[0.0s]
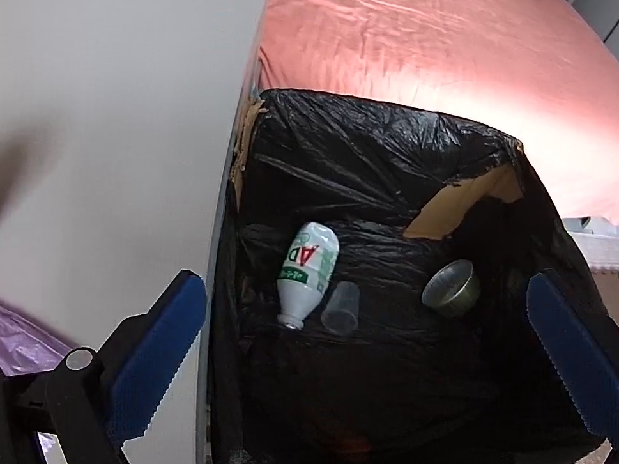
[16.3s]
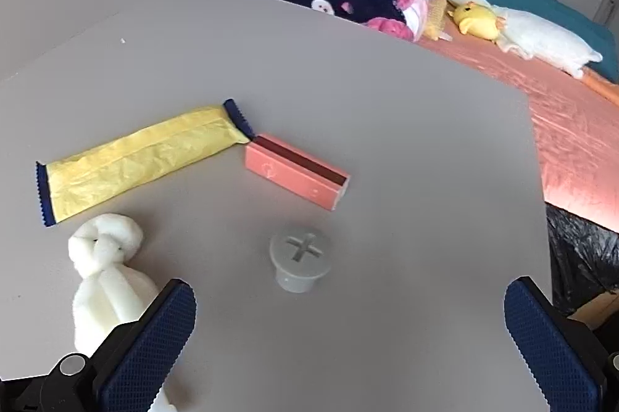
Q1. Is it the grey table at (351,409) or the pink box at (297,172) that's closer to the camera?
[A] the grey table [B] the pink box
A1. A

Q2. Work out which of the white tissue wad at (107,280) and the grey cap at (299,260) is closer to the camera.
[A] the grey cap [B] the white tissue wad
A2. B

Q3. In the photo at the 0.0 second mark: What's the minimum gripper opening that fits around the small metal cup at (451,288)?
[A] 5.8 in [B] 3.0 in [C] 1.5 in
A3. B

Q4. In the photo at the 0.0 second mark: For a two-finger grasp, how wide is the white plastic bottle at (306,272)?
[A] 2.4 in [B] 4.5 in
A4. A

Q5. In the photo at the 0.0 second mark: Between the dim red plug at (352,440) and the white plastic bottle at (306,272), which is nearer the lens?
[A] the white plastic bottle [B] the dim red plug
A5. B

